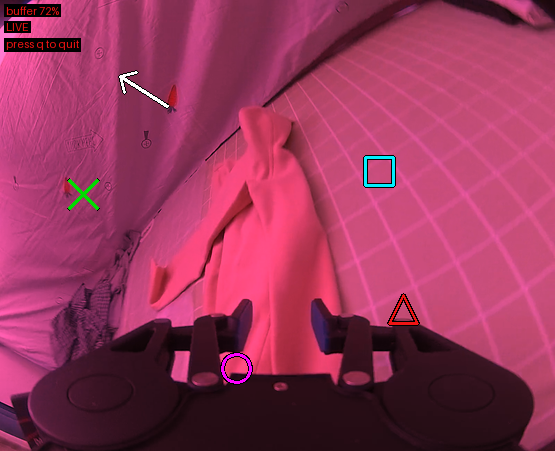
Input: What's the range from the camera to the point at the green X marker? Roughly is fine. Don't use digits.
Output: twenty-four inches
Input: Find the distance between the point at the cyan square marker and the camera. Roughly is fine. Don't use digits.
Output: ten inches
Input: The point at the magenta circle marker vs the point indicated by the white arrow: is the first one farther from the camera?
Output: no
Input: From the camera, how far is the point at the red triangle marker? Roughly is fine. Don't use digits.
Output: seven inches
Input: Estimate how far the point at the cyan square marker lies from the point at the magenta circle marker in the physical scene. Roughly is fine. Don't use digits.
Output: ten inches
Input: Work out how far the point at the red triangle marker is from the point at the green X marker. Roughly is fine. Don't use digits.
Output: thirty-four inches
